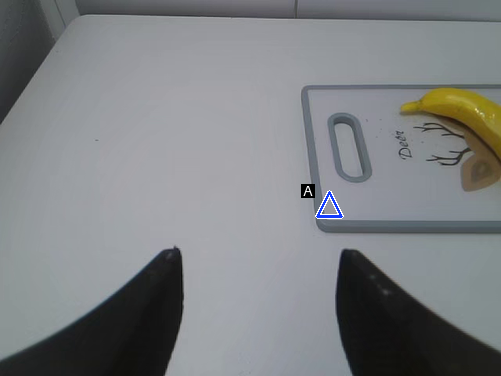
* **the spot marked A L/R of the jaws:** Right.
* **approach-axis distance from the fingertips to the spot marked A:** 10 inches.
